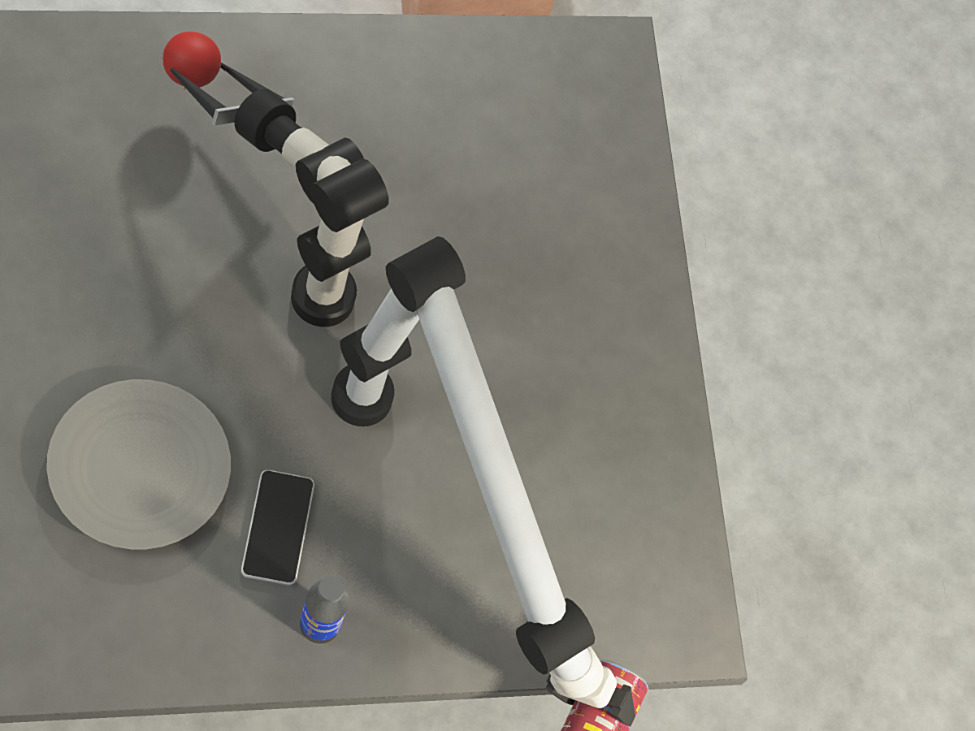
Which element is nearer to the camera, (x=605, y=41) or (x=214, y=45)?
(x=214, y=45)

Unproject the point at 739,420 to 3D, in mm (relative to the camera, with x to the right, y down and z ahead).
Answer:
(456, 99, 3781)

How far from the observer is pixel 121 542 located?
2598mm

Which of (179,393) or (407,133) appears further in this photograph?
(407,133)

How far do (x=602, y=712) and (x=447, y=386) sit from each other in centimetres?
46.8

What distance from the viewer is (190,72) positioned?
9.058 ft

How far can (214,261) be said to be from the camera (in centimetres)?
279.2

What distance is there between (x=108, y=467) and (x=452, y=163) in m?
0.649

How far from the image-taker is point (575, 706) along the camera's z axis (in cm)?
252.7

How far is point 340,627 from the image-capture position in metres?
2.589

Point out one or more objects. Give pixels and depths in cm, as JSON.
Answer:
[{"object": "bottle", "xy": [324, 610], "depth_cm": 250.2}, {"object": "plate", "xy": [138, 464], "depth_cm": 265.8}]

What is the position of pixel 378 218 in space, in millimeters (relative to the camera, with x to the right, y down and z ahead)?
(-149, -200, 2858)

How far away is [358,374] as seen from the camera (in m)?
2.594

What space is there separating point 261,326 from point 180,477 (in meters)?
0.239

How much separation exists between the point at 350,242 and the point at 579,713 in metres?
0.641

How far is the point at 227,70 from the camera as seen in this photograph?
2.810 m

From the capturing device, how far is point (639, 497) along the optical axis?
2757 mm

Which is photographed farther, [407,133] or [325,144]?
[407,133]
